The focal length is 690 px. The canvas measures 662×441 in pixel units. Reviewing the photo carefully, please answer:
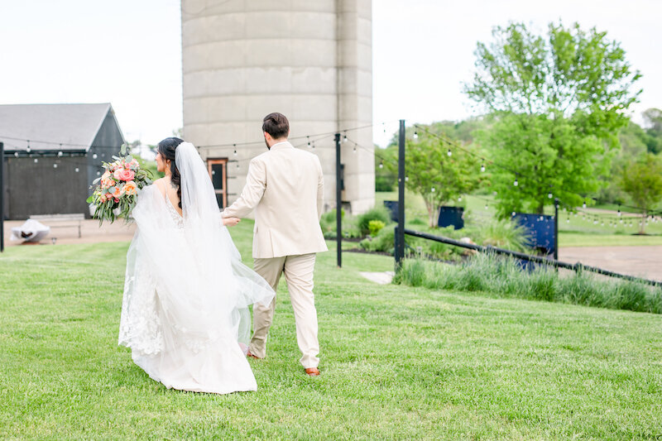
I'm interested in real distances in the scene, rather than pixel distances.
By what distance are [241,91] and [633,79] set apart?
1927cm

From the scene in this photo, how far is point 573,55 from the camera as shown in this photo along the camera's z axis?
111 ft

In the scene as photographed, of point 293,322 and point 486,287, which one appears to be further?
point 486,287

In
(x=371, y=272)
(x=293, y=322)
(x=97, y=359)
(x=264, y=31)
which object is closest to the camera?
(x=97, y=359)

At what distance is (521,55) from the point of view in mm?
35531

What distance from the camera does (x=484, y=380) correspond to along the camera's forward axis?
542 cm

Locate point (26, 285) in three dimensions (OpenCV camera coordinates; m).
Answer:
(-4.58, 0.97, 10.32)

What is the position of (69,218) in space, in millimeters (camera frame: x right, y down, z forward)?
(-12775, -81, 33594)

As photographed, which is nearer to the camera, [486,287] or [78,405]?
[78,405]

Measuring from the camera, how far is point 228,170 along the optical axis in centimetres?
3394

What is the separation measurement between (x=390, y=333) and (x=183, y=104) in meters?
30.2

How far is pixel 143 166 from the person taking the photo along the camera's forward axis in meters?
6.11

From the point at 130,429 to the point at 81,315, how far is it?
13.7ft

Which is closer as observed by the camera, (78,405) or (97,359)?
(78,405)

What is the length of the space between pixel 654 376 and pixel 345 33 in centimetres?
3018

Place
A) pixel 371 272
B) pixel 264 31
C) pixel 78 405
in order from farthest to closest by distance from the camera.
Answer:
pixel 264 31, pixel 371 272, pixel 78 405

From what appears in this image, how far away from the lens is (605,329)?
7.97 m

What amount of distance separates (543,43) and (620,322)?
29052mm

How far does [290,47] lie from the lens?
32.8 meters

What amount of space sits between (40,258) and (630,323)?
1239cm

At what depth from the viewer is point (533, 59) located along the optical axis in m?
35.3

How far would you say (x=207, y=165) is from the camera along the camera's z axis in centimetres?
3350

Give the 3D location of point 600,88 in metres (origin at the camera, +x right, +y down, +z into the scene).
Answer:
(13.45, -6.61, 34.28)
